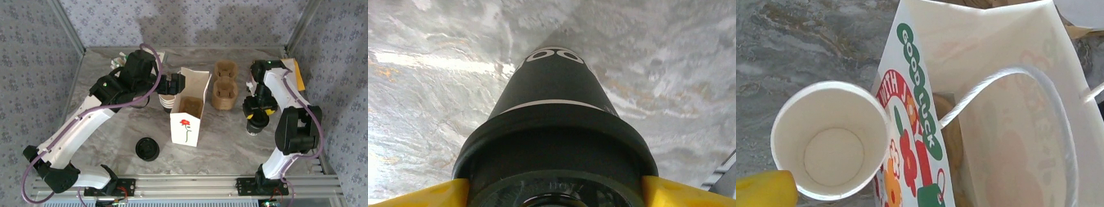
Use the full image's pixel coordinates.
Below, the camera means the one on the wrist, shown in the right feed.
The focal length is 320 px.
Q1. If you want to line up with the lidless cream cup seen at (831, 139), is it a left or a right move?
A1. Left

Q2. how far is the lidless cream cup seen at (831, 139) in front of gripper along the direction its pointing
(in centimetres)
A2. 20.5 cm

